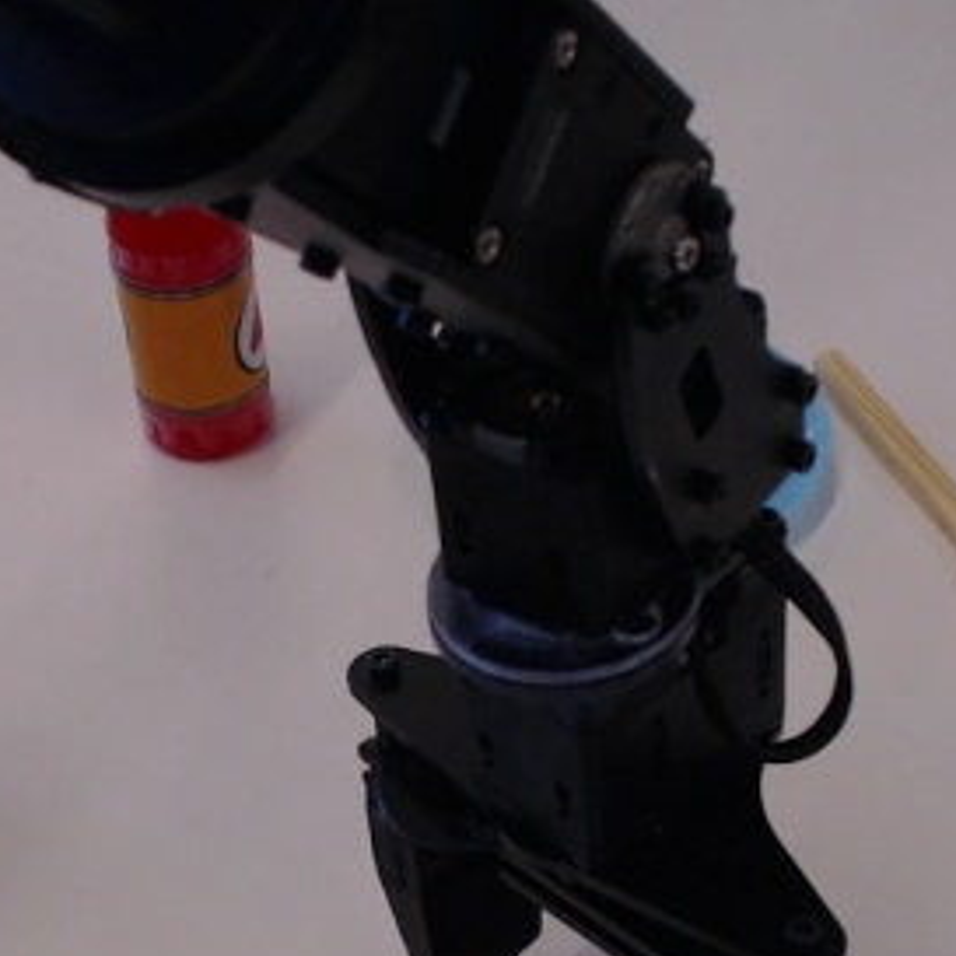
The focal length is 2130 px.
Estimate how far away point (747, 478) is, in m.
0.293
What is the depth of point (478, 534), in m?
0.295
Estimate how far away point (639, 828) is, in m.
0.330
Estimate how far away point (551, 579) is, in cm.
29.1
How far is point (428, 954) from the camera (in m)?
0.388
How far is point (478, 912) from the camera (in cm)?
38.8
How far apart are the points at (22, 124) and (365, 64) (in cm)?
3.6
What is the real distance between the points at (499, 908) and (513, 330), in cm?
17.1
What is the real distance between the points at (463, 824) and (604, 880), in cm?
4.4
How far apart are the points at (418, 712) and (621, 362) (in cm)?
10.9
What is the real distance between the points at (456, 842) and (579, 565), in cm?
9.6
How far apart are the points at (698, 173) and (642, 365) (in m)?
0.024
